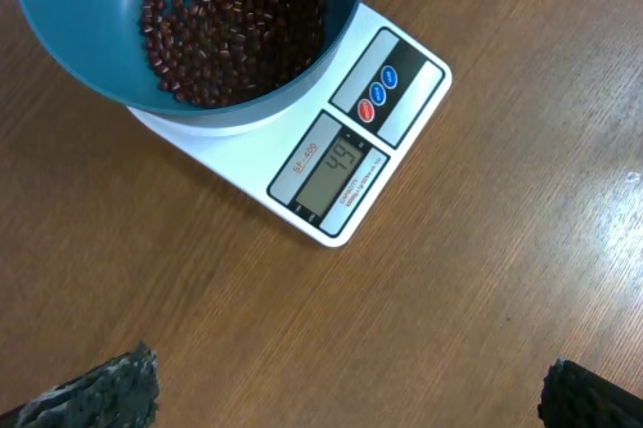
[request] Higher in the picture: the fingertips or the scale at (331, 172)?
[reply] The scale at (331, 172) is higher in the picture.
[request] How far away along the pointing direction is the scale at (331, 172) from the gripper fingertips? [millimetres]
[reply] Approx. 196 millimetres.
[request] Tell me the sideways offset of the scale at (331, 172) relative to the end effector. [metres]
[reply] It comes to 0.017 metres left.
